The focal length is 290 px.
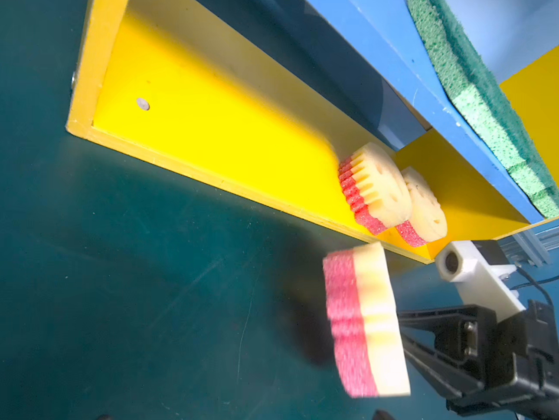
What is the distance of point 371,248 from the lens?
199 millimetres

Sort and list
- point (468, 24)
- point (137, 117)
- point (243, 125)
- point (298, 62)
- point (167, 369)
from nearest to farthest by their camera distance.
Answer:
point (167, 369) < point (137, 117) < point (243, 125) < point (298, 62) < point (468, 24)

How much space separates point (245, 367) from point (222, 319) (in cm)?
3.4

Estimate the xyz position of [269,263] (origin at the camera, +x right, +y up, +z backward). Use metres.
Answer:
(-0.010, -0.044, -0.244)

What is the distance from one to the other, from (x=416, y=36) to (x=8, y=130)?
27.2 centimetres

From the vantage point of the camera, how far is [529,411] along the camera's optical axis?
8.07 inches

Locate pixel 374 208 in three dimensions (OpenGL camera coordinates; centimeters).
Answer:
(10.1, -0.2, -33.9)

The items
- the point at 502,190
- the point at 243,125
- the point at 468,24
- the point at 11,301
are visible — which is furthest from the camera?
the point at 468,24

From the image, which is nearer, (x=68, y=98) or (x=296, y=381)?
(x=68, y=98)

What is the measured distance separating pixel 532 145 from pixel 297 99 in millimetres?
232

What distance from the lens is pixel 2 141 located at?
0.471 ft

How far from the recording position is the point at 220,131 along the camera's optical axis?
9.94 inches

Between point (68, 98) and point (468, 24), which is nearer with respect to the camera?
point (68, 98)

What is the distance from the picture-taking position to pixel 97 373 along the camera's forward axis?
0.417ft

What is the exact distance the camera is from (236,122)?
0.273 meters

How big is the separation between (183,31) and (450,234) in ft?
1.398

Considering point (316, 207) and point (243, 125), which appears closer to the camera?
point (243, 125)

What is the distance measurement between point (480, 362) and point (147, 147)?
10.75 inches

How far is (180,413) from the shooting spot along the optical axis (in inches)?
5.73

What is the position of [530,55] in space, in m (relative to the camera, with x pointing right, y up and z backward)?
(0.372, 0.210, -0.536)

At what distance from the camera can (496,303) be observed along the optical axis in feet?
0.834

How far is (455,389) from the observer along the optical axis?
0.215 m

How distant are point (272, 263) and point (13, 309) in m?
0.175
